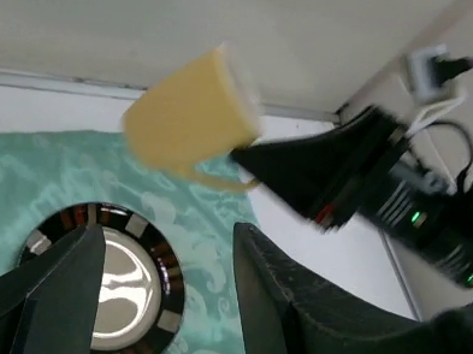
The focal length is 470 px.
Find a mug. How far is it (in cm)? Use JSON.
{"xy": [190, 112], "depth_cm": 37.0}
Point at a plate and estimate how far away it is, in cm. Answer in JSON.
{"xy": [111, 287], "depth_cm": 60.9}
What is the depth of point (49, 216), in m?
0.601
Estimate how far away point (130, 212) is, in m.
0.660
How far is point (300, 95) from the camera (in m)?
0.990
